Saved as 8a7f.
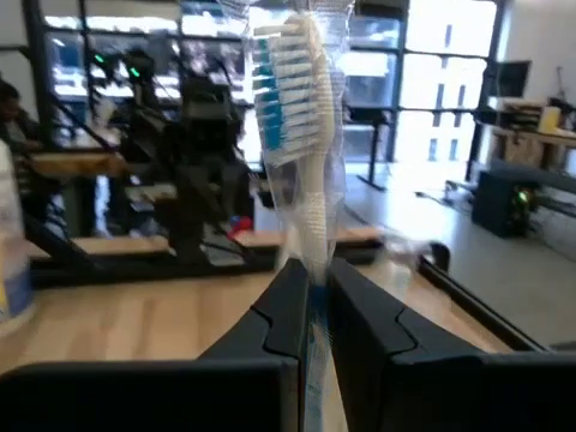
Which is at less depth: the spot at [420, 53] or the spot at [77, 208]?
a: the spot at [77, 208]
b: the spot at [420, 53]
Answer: a
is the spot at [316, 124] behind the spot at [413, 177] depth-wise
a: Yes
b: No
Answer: b
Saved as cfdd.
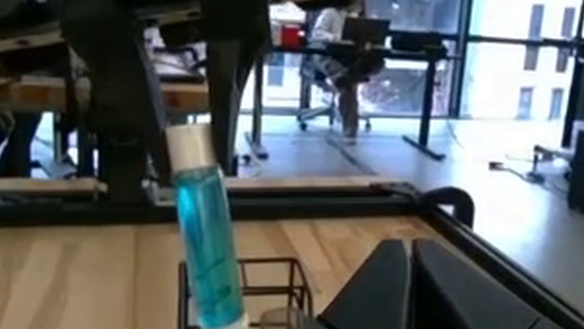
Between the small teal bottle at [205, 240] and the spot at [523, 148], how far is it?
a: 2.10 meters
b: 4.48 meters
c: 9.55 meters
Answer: b
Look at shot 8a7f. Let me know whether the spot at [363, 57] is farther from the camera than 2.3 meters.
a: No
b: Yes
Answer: b
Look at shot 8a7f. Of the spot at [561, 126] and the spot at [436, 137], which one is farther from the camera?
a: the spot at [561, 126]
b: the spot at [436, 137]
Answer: b
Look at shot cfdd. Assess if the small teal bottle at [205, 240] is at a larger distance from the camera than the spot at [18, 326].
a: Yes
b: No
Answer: b
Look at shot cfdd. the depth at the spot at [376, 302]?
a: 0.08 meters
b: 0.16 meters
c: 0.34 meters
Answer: a
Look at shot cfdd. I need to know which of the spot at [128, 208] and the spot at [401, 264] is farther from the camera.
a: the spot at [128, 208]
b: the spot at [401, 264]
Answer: a
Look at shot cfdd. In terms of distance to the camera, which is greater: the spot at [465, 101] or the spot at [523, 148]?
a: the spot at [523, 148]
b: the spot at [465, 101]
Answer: b
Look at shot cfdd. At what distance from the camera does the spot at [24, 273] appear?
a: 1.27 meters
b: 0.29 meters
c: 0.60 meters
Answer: c
